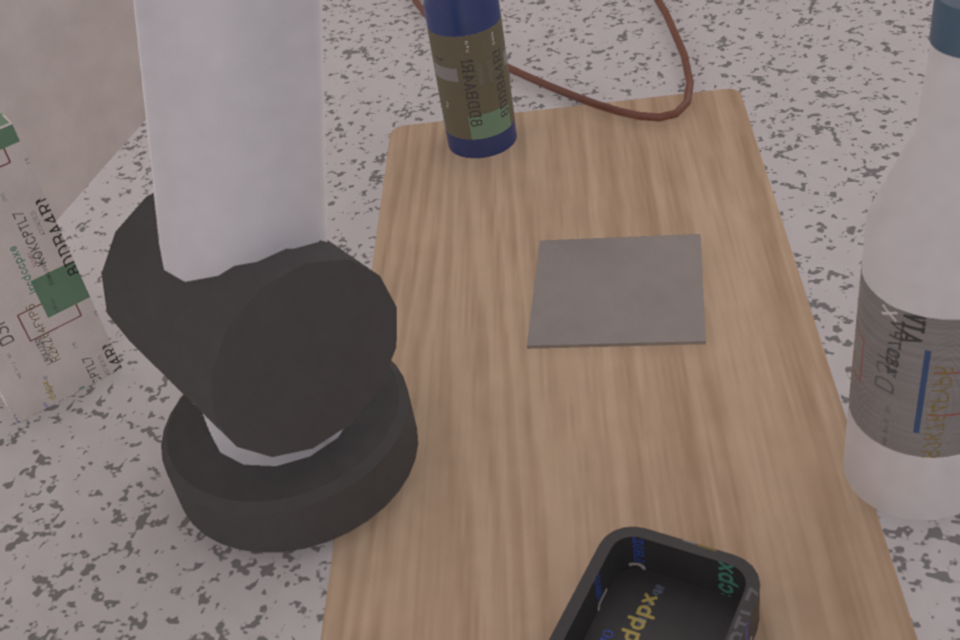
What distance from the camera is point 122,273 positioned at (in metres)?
0.511

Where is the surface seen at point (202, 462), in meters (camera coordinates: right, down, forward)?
(-0.130, 0.067, 0.544)

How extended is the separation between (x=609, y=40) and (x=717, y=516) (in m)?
0.472

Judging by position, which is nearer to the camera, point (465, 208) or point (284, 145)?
point (284, 145)

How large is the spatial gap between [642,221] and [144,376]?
305 mm

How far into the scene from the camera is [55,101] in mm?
1014

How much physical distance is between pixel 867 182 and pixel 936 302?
289 mm

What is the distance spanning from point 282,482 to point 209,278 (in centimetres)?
10.7

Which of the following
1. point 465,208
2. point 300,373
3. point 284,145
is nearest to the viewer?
point 284,145

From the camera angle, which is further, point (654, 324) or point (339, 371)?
point (654, 324)

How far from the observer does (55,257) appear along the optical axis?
0.604 m

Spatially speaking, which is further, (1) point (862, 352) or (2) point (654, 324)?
(2) point (654, 324)

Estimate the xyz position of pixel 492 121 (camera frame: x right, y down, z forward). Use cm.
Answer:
(0.8, -13.1, 76.5)

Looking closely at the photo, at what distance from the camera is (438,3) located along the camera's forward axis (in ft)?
2.350

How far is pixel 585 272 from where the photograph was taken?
0.667 meters

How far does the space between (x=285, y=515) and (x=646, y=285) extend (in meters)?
0.247

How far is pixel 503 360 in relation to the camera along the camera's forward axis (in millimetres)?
622

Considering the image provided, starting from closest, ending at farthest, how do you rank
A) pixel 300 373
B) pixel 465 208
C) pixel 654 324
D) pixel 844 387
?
pixel 300 373
pixel 844 387
pixel 654 324
pixel 465 208

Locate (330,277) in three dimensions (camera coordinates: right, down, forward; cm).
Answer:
(-6.1, -1.7, 47.7)

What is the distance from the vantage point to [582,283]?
659 millimetres

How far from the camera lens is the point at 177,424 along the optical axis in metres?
0.566

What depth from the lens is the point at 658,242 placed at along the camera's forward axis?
2.228 feet

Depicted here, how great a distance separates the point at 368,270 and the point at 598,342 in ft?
0.569
